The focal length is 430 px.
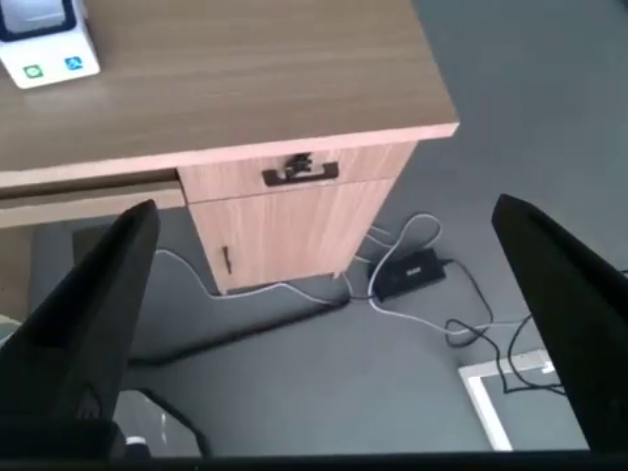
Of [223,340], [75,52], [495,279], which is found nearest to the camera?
[75,52]

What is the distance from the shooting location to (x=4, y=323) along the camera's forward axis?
102.7 cm

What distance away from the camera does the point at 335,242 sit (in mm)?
870

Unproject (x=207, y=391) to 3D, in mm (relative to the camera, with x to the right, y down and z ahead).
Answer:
(-266, 387, 1039)

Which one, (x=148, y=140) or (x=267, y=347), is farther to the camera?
(x=267, y=347)

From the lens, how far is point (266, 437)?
1.024 m

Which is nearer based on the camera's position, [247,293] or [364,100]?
[364,100]

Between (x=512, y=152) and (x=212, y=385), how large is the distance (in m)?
1.241

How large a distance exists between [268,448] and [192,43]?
2.967ft

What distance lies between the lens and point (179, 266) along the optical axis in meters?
1.145

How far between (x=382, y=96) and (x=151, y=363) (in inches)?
33.89

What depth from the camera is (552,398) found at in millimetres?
1185

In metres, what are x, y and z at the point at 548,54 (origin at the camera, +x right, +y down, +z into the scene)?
(0.931, -0.722, 1.725)

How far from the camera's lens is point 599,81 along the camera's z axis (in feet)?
5.549

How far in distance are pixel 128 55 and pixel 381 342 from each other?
3.006 ft

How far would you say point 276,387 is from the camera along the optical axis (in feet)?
3.508

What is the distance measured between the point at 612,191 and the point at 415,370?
0.966m

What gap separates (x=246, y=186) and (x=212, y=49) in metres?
0.186

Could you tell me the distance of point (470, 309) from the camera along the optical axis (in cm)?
123.9

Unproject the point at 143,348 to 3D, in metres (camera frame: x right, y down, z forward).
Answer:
(-0.435, 0.287, 1.054)

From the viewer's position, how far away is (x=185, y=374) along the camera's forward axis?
1.045m

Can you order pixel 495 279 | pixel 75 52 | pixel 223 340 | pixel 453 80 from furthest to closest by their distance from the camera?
pixel 453 80, pixel 495 279, pixel 223 340, pixel 75 52
